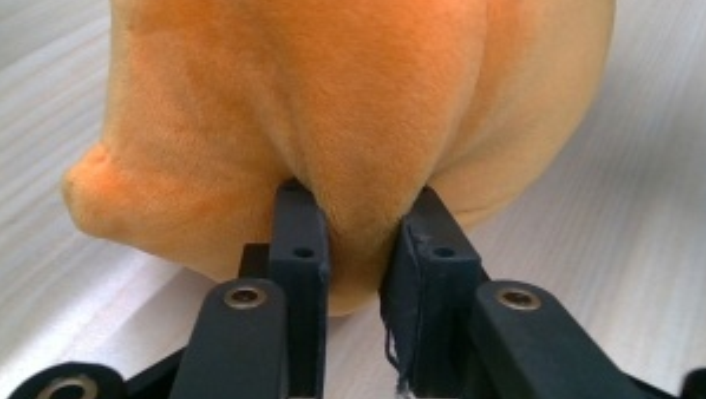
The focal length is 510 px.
(1) Which object lies further away from the lens, the point at (669, 74) or the point at (230, 331)?
Solution: The point at (669, 74).
(2) In this picture, how far from the camera is the point at (149, 107)?
Solution: 9.4 cm.
(3) Distance of the point at (282, 253) from camera < 10 cm? (yes/no)
Solution: Yes.
(4) Which object has the greater depth, the point at (41, 123) or the point at (563, 112)?
Solution: The point at (41, 123).
(5) What distance separates the point at (572, 277) from the camera?
Solution: 17.7 cm.
(6) What is the direct line distance between the point at (563, 112) and the point at (41, 123)?
Solution: 17.6 cm.
